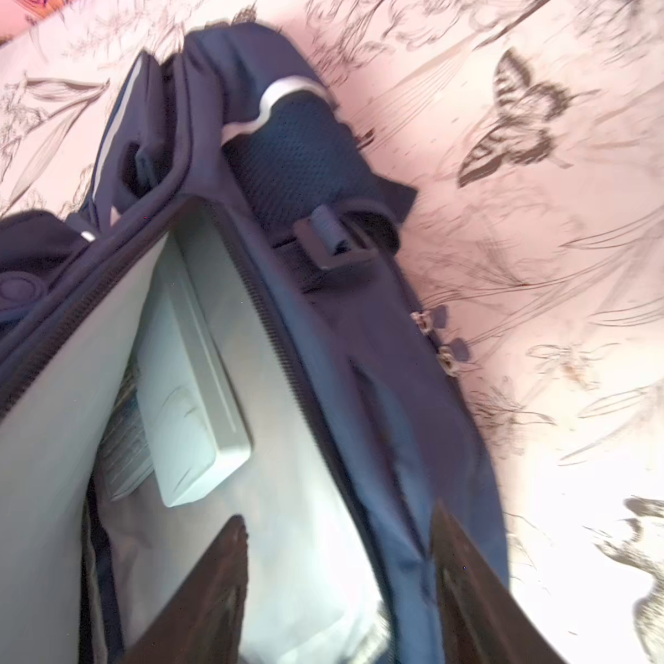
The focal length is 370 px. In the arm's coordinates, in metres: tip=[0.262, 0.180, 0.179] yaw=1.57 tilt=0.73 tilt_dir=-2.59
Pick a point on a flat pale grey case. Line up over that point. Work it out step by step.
Flat pale grey case: at (190, 403)
Where the gripper would land: (443, 437)
Error right in the picture ≈ -0.119 m
Error up in the picture ≈ 0.025 m
Picture right, in the arm's axes = (cos(yaw), sin(yaw)) = (cos(1.57), sin(1.57)) = (0.001, 1.000)
Picture up, in the arm's axes = (-sin(yaw), cos(yaw)) = (-1.000, 0.001)
Move = error right · picture right + error up · picture up = -0.119 · (0.001, 1.000) + 0.025 · (-1.000, 0.001) = (-0.025, -0.119) m
New position = tip + move = (0.262, 0.180) + (-0.025, -0.119) = (0.237, 0.061) m
Length of the move = √((-0.025)² + (-0.119)²) = 0.122 m
Lined up before moving (within 0.02 m)? 0.122 ≥ 0.02, so no
